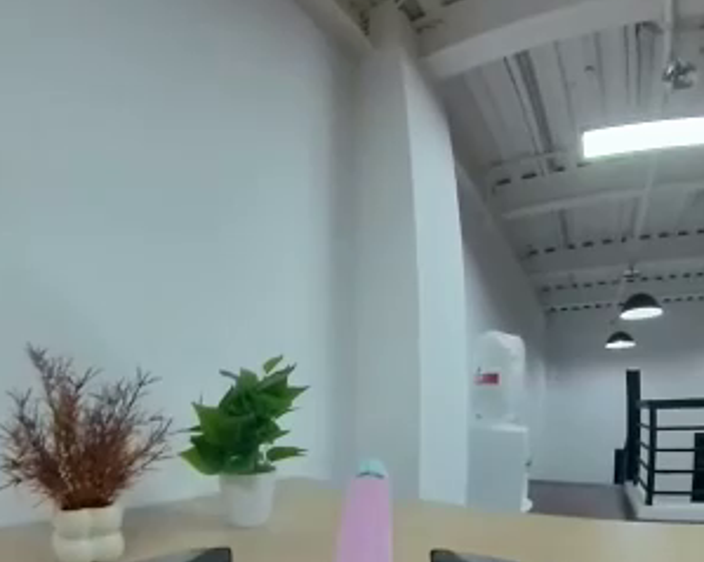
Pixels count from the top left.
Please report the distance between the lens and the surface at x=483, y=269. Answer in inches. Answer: Close to 113.5in.
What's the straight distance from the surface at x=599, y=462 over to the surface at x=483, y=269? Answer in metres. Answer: The distance is about 3.019m.
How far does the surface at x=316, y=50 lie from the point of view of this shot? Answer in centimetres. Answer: 144.3cm from the camera.
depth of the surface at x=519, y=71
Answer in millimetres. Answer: Looks like 2109mm.
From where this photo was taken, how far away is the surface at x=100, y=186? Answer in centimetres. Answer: I'd estimate 67.6cm.
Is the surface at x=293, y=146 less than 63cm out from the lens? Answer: no
